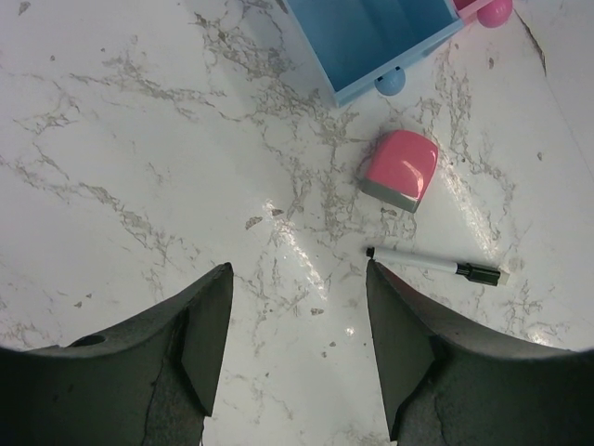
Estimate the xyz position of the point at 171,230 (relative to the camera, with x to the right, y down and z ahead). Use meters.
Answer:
(-0.107, 0.005, 0.296)

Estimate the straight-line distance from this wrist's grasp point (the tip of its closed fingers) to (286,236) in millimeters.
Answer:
145

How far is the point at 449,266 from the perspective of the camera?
0.937 feet

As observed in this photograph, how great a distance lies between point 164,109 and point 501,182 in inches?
10.37

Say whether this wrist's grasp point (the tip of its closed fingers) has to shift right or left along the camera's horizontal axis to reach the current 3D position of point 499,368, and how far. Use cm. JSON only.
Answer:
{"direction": "right", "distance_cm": 2.8}

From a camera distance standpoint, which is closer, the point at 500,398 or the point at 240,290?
the point at 500,398

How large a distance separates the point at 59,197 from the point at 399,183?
26.9 centimetres

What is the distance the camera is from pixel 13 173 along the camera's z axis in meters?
0.291

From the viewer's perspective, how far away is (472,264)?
29.0cm

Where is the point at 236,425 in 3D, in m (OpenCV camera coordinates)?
(-0.061, 0.186, 0.335)

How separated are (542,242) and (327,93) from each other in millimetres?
206

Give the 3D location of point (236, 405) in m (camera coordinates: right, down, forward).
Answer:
(-0.060, 0.165, 0.330)

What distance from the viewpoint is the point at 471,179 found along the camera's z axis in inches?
10.95

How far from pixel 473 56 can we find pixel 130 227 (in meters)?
0.294

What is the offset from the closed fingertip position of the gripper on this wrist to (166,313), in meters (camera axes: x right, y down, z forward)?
(-0.032, 0.004, -0.058)

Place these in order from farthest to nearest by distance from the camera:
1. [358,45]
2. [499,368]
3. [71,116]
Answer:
[71,116], [358,45], [499,368]

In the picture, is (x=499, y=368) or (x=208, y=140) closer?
(x=499, y=368)

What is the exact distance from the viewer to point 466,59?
10.23 inches

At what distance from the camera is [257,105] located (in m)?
0.272

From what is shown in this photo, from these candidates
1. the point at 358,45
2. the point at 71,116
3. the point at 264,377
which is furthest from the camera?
the point at 264,377

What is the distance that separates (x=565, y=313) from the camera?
0.299m

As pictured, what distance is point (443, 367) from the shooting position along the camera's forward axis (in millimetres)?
68

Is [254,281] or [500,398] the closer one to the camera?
[500,398]

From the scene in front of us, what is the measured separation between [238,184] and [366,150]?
0.102 m

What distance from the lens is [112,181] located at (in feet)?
0.948

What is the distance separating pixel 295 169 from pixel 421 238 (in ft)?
0.373

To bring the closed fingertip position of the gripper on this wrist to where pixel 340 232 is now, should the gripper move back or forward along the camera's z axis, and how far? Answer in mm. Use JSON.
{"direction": "forward", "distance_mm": 142}
